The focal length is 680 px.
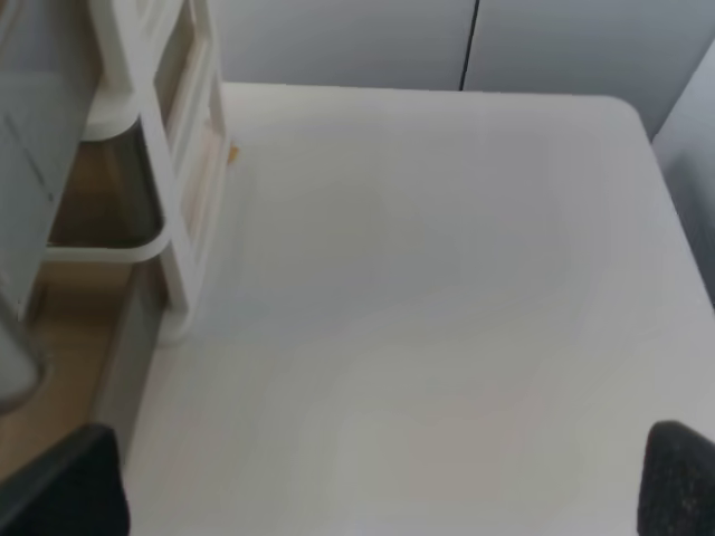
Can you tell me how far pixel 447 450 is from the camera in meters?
0.43

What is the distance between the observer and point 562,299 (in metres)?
0.51

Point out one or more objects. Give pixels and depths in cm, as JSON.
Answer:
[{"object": "chest", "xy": [168, 168], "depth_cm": 38.2}]

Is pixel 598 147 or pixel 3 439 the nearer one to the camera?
pixel 3 439

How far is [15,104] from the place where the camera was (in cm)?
23.9

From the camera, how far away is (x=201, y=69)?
0.48 metres

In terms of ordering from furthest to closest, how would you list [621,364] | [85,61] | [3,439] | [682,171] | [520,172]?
1. [682,171]
2. [520,172]
3. [621,364]
4. [3,439]
5. [85,61]

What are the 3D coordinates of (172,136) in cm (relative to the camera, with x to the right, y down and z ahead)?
(-11.5, -8.1, 42.1)

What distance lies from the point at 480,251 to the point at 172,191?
0.24 metres

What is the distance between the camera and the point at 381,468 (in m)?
0.42

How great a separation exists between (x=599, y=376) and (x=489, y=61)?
0.38m

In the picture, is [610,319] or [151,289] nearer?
[151,289]

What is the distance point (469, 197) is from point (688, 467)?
474mm

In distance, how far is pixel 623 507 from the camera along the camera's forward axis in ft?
1.40

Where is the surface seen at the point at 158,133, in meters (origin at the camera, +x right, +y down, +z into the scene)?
(-0.107, -0.072, 0.362)

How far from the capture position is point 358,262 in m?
0.51

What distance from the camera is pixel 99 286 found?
427mm

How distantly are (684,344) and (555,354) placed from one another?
0.324 feet
